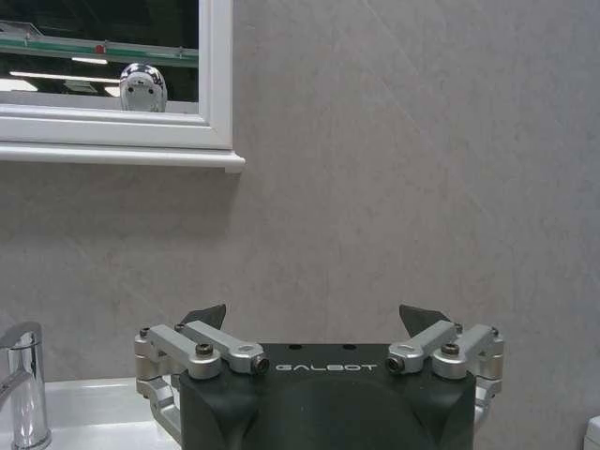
Q: Let me check the distance from the spot at pixel (70, 120) to the spot at pixel (246, 130). Give it in meters.
A: 0.26 meters
Q: Let me check the distance from the spot at pixel (394, 287) to the spot at pixel (423, 214). Give it in meters.
A: 0.15 meters
Q: Let me check the distance from the spot at pixel (476, 227) to the spot at pixel (402, 208). Give it in meters.
A: 0.16 meters
Q: Depth reading at the spot at pixel (39, 108), in meters?
A: 0.48 meters
Q: I want to know how far the spot at pixel (402, 208) is from the camera. Give it in meters.
A: 0.69 meters
Q: I'd like the distance from the camera to the spot at pixel (423, 214). Give it in meters.
A: 0.70 meters
Q: Camera-to-spot at pixel (70, 120) range, in meters?
A: 0.48 meters
